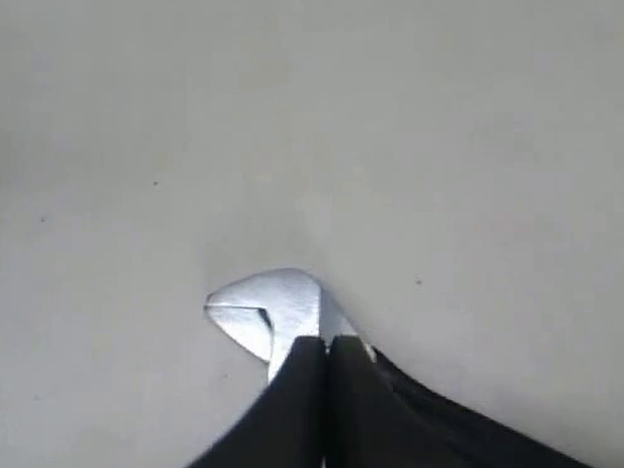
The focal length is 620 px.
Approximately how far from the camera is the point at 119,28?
255 mm

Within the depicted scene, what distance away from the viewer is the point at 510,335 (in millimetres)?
211

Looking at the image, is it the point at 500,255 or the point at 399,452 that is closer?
the point at 399,452

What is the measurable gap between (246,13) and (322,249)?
0.353 ft

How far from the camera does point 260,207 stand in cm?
22.8

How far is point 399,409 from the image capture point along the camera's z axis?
0.09 m

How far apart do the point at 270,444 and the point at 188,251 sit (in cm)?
15.2

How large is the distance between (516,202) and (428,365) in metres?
0.07

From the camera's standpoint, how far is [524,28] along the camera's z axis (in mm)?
252

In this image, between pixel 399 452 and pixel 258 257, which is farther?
pixel 258 257

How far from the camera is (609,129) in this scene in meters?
0.24

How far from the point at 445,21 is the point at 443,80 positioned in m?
0.03

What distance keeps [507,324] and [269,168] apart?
10.2 cm

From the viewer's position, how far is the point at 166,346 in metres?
0.21

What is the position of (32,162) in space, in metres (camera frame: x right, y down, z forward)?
(-0.106, -0.027, 0.236)

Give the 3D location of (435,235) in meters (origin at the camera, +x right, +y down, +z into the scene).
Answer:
(0.044, 0.000, 0.224)

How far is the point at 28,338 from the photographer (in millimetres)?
213

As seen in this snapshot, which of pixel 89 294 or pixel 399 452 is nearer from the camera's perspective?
pixel 399 452

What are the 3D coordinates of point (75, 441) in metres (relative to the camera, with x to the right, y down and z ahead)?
(-0.076, 0.067, 0.202)

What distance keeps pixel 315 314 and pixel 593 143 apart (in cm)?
12.3

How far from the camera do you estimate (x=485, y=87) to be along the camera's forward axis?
24.4cm
